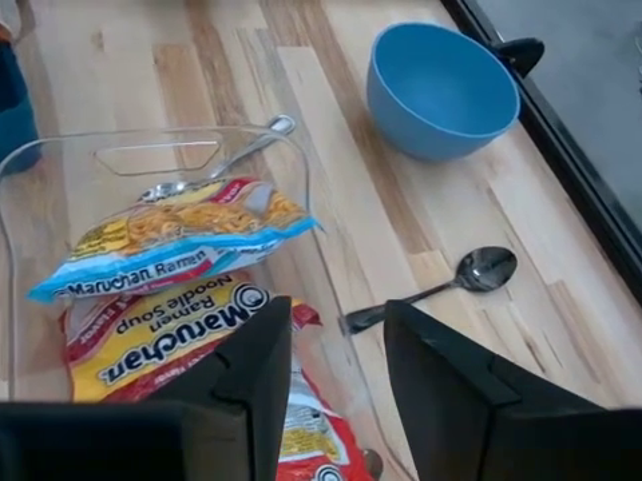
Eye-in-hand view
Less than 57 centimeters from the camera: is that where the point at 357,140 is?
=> Yes
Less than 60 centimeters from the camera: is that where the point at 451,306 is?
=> Yes
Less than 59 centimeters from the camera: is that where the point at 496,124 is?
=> Yes
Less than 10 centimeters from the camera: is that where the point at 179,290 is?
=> No
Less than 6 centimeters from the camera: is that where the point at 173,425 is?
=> Yes
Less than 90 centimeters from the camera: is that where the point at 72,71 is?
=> Yes
